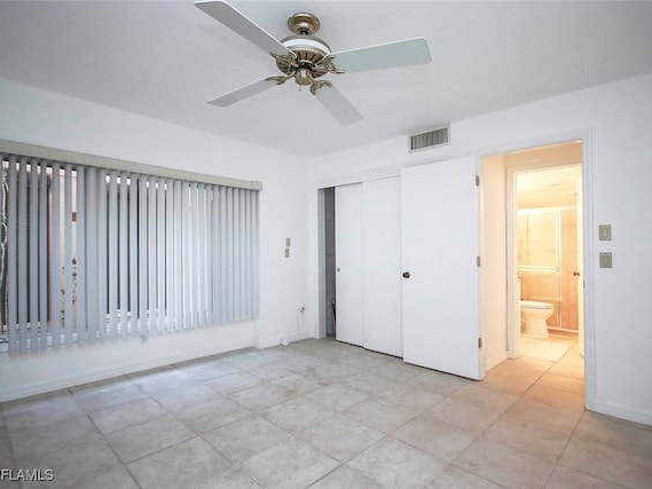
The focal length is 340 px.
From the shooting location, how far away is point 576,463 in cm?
186

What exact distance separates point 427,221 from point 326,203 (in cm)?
190

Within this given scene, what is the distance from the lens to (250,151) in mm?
4213

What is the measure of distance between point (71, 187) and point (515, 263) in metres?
4.48

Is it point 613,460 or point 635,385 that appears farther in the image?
point 635,385

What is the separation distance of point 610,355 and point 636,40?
215cm

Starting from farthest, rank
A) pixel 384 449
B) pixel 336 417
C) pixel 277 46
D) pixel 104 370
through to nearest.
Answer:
1. pixel 104 370
2. pixel 336 417
3. pixel 384 449
4. pixel 277 46

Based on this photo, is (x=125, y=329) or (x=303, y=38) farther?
(x=125, y=329)

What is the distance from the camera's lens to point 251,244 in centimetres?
425

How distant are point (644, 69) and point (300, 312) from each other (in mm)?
4166

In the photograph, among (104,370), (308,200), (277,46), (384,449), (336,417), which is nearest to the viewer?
(277,46)

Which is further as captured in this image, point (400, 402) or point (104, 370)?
point (104, 370)

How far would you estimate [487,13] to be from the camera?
1780 millimetres

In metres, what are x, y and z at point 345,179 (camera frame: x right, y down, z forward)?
(0.26, -0.85, 4.36)

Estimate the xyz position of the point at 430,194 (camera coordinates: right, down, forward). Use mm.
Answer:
(1071, -517, 3400)

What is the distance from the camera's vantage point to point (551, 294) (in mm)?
5134

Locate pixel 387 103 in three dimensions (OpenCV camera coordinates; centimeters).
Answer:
(55, -124, 293)

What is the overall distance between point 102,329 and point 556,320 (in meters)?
5.89

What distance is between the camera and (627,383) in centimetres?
237

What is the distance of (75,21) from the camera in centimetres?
198

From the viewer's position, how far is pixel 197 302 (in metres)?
3.80

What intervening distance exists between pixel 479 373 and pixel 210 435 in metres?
2.35

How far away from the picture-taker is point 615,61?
7.15 ft
